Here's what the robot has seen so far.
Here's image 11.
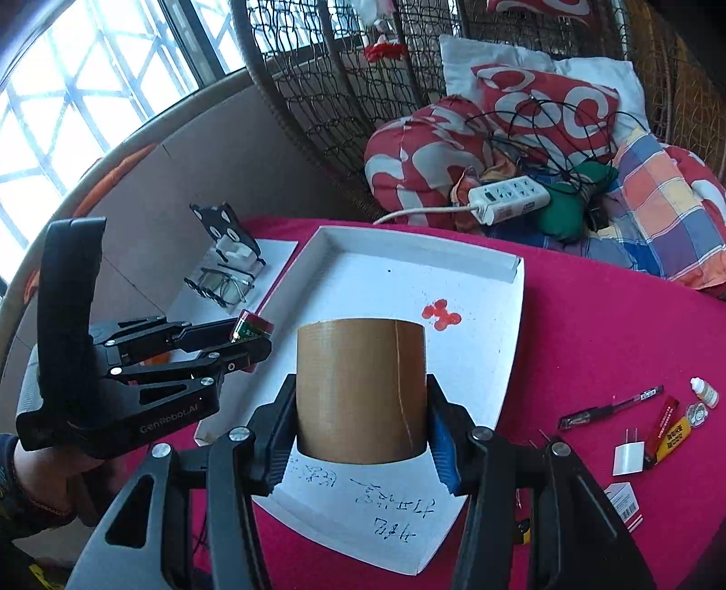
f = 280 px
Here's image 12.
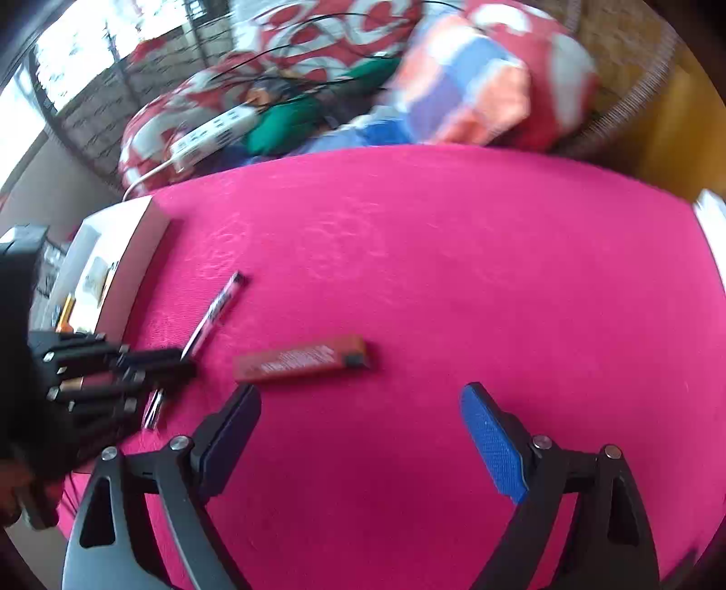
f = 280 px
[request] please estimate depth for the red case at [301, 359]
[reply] Around 5.8 inches.
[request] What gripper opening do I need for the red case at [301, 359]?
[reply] Around 0.7 inches across.
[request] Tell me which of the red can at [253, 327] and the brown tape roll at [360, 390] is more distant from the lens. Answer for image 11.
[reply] The red can, I'd say.
